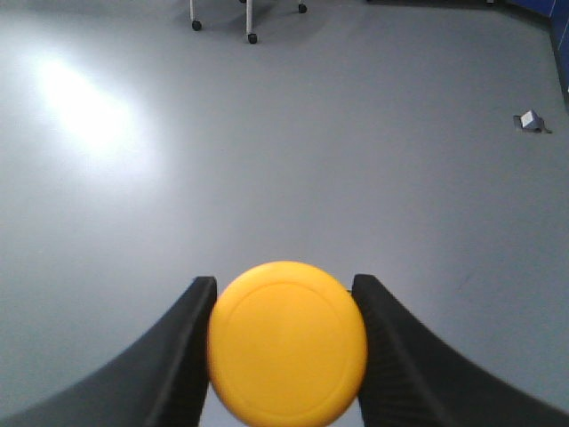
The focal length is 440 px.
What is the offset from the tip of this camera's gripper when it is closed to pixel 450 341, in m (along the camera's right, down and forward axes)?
(0.432, 0.336, 1.031)

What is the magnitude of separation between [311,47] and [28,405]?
2.040m

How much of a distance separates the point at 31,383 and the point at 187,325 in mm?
1294

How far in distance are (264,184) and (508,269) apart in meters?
0.841

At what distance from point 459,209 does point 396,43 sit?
4.134 feet

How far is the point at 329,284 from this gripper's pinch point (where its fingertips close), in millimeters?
15

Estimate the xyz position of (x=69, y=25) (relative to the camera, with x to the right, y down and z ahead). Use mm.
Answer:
(-1373, -1125, 2848)

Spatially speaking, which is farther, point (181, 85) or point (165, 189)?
point (181, 85)

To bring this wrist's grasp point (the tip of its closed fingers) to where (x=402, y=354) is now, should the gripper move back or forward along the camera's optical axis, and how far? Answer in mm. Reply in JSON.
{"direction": "back", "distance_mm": 41}

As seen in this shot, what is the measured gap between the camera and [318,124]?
1882 mm

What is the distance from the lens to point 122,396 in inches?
2.63

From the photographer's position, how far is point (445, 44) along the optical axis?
2326 mm

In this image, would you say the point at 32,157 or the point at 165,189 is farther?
the point at 32,157

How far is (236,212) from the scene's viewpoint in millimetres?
1535

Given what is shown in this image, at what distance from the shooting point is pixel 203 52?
96.93 inches

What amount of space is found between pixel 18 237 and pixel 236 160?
0.803 meters

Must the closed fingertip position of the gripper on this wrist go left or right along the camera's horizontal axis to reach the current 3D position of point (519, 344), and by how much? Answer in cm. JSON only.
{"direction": "right", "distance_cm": 59.8}

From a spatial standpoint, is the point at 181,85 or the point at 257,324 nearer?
the point at 257,324

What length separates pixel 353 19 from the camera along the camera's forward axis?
8.682ft

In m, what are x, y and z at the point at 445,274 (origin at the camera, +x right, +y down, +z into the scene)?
(0.474, 0.217, 1.294)

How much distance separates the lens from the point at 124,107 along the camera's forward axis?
2.092 metres

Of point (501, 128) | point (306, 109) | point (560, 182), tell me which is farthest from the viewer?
point (306, 109)

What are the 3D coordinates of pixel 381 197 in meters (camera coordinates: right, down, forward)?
(0.343, -0.008, 1.541)

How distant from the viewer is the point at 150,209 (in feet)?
5.153

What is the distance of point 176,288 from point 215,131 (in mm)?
811

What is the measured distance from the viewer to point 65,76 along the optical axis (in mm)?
2344

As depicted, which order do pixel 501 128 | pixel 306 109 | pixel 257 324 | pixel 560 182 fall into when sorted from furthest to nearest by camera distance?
1. pixel 306 109
2. pixel 501 128
3. pixel 560 182
4. pixel 257 324
